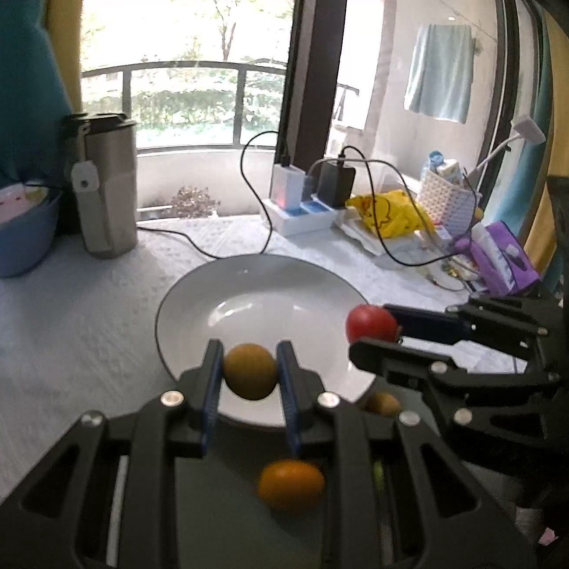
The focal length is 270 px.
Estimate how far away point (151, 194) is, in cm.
164.2
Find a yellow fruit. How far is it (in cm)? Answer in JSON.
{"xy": [250, 371], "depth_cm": 10.2}
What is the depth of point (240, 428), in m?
0.160
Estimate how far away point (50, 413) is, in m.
0.140
